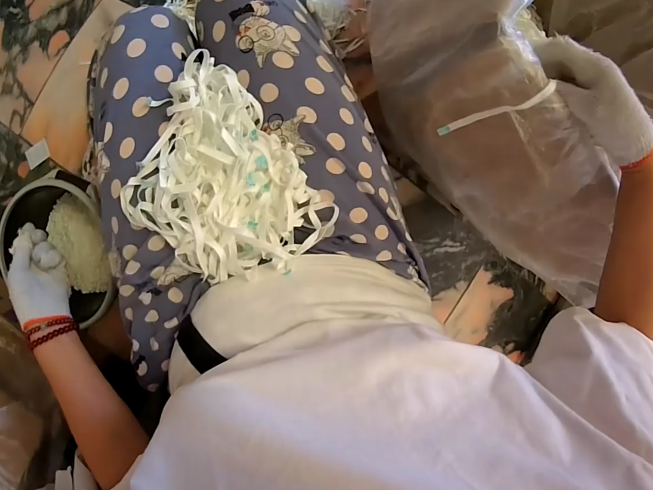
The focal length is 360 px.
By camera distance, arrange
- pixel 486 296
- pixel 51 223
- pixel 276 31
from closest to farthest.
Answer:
1. pixel 276 31
2. pixel 51 223
3. pixel 486 296

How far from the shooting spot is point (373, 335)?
256 mm

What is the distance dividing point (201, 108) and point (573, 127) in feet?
1.106

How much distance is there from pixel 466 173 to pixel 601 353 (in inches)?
10.17

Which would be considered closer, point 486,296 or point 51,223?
point 51,223

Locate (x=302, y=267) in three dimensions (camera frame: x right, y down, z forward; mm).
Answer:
(-22, 21, 330)

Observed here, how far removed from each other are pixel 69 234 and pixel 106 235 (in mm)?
313

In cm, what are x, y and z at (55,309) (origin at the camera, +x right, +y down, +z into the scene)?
(-30.6, 7.2, 31.1)

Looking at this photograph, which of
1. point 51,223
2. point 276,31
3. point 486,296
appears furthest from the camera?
point 486,296

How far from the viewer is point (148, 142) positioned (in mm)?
291

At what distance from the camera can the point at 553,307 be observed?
3.295ft

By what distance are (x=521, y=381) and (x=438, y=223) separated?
0.647 meters

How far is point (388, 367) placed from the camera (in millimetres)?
240

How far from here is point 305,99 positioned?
0.311 meters

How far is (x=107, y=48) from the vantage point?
0.261 m

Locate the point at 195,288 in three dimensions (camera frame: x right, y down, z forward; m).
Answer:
(-0.133, 0.044, 0.343)

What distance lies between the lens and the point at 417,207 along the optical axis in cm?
81.6

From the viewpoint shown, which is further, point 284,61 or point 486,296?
point 486,296

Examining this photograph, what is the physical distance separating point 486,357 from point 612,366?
0.117 meters

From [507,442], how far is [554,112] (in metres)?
0.266

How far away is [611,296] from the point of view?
0.281 meters

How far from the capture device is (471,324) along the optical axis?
3.043 feet

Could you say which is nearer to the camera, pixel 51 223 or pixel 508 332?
pixel 51 223
